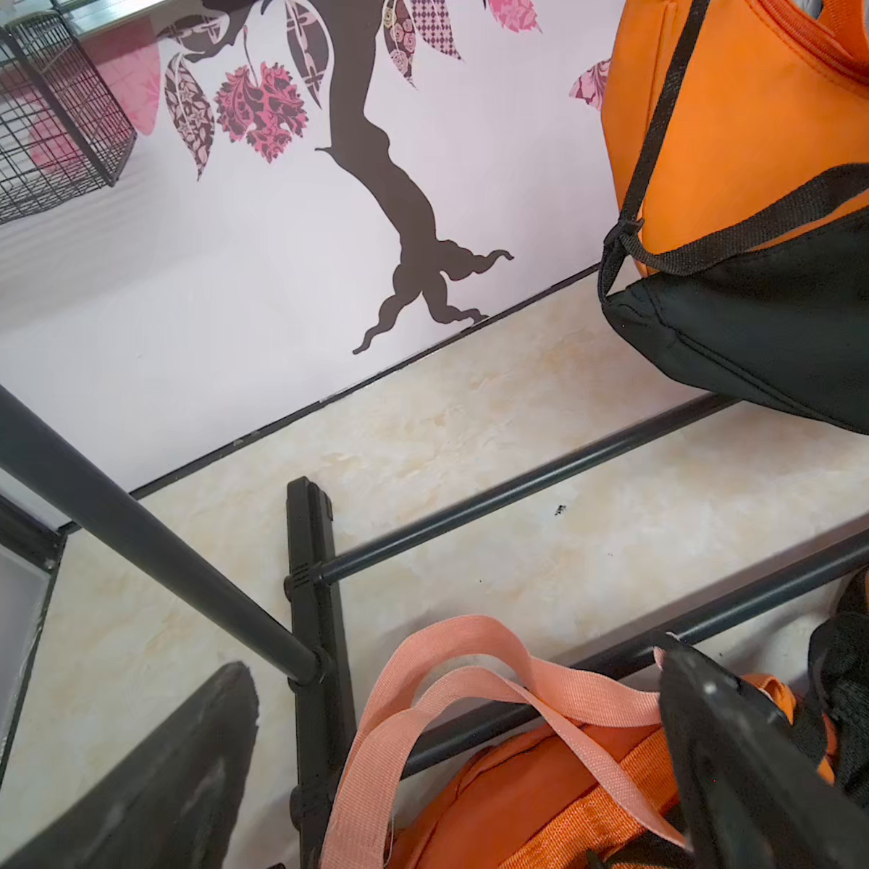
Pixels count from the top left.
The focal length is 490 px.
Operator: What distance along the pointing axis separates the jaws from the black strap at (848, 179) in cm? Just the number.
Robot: 20.8
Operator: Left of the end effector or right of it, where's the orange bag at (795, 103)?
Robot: right
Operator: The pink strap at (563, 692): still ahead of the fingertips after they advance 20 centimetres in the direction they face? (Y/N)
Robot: N
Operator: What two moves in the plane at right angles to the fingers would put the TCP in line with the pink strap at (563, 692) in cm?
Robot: 6.3 right, 16.3 down
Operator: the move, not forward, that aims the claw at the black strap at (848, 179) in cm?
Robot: 20.2 right, 7.8 up
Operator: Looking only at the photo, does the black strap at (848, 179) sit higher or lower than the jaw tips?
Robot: higher
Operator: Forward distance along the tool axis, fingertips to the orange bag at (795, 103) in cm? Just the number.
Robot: 24.1
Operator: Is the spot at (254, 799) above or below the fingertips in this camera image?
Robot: below
